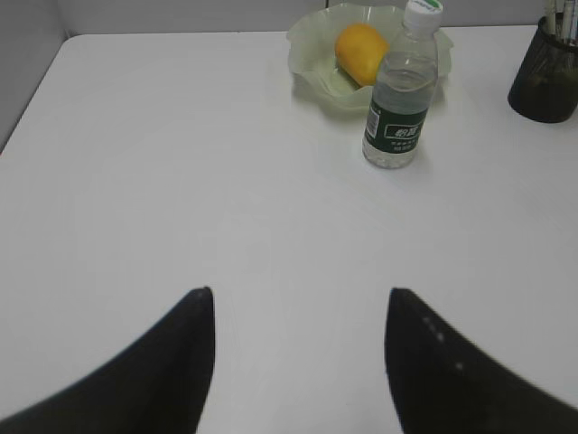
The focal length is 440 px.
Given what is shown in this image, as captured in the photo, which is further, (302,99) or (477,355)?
(302,99)

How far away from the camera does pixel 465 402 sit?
0.230ft

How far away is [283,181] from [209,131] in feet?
0.39

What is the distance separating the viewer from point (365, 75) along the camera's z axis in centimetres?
54.7

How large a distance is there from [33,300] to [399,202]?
34.5 centimetres

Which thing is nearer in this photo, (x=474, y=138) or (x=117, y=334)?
(x=117, y=334)

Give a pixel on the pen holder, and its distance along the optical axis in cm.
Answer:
[544,80], 51.5 cm

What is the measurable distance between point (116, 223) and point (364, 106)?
0.30m

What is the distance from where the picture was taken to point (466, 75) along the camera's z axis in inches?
23.96

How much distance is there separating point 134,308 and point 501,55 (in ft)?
1.94

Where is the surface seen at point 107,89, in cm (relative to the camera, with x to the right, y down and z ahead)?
(-23.3, -14.4, 57.6)

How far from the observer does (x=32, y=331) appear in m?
0.36

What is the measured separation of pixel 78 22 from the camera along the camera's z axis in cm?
65.4

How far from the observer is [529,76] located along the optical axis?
0.53 meters

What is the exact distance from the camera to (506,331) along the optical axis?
1.185 feet

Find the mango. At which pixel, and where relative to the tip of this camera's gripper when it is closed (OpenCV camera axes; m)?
[360,53], offset (0.087, -0.219, 0.435)

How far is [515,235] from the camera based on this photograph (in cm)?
42.6

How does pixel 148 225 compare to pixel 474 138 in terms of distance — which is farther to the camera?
pixel 474 138

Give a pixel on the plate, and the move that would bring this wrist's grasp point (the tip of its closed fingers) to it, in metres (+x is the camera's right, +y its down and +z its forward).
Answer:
(312, 50), offset (0.028, -0.238, 0.477)

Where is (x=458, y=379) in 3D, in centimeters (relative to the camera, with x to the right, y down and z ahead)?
(2.9, 3.0, 7.6)

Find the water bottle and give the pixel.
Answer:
(399, 90)
